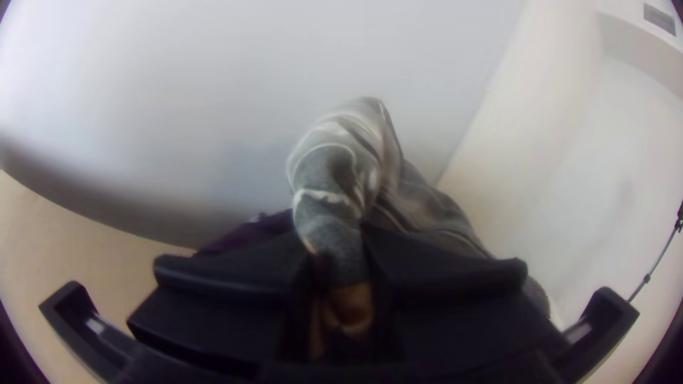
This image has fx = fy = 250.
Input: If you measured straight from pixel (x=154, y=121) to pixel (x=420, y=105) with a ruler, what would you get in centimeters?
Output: 54 cm.
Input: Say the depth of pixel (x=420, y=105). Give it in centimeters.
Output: 51 cm.
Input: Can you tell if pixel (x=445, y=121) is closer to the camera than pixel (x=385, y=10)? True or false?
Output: False.
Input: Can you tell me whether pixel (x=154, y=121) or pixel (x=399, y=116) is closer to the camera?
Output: Pixel (x=154, y=121).
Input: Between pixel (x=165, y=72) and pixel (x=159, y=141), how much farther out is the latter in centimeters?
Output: 5 cm.
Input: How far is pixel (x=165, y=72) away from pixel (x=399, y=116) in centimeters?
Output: 47 cm.
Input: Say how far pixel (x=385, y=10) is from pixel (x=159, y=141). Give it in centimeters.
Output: 48 cm.
